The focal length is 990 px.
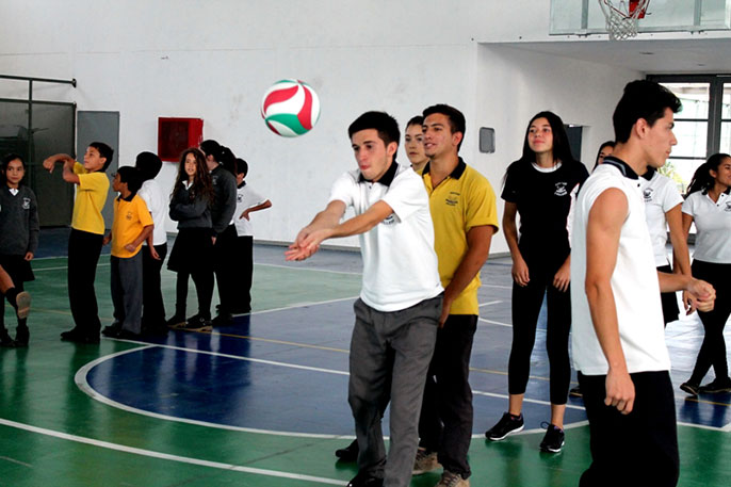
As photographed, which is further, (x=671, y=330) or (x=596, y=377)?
(x=671, y=330)

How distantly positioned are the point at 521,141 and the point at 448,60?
8.47 feet

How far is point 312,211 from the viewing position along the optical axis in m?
21.2

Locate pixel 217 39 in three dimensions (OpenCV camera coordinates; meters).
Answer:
(-3.27, -4.51, 22.00)

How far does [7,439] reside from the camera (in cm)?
643

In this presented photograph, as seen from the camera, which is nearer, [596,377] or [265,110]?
[596,377]

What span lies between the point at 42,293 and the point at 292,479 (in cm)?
840

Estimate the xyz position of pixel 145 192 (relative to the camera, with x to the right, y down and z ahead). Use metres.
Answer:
(-2.29, -0.53, 10.34)

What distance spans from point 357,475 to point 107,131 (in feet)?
65.4

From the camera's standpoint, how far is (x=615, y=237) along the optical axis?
12.2 ft

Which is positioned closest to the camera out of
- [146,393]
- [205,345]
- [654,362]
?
[654,362]

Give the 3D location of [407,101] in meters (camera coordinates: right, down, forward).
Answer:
(0.84, -2.84, 19.91)

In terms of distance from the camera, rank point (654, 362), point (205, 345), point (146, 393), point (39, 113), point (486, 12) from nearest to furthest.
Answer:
point (654, 362), point (146, 393), point (205, 345), point (486, 12), point (39, 113)

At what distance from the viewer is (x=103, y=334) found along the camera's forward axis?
33.8 ft

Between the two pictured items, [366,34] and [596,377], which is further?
[366,34]

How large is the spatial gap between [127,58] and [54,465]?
18.7m

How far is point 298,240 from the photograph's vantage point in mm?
4215

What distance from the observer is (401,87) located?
1997 centimetres

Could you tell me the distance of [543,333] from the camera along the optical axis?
1158 cm

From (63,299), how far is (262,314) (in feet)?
8.85

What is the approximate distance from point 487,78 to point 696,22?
438 centimetres

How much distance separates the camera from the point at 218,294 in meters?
12.7

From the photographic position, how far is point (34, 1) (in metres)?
24.8
